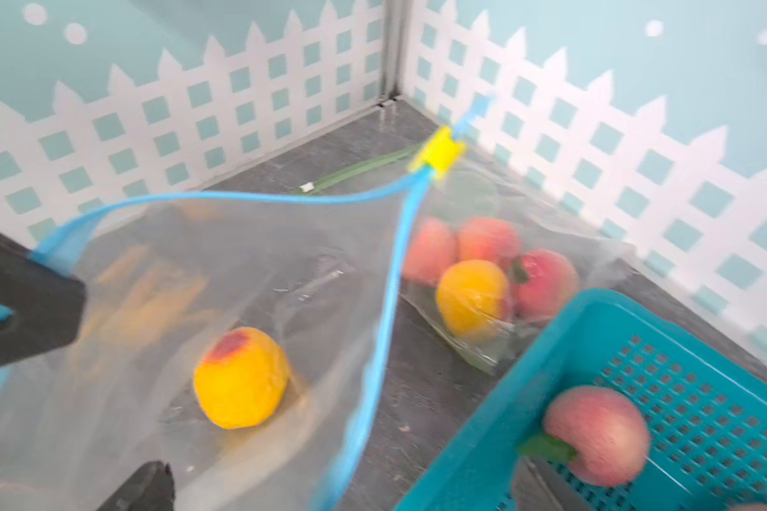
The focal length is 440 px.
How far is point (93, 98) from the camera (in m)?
0.51
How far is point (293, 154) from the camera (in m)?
0.64
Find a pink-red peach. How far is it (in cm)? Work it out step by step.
Position in the image: (591, 417)
Endpoints: (575, 451), (637, 408)
Span in the image = √((637 − 575)² + (451 − 408)²) = 75 px
True span ≈ 5.7 cm
Distance = focal length × true span / span in the image = 440 × 5.7 / 75 = 33.4 cm
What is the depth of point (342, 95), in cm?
74.4
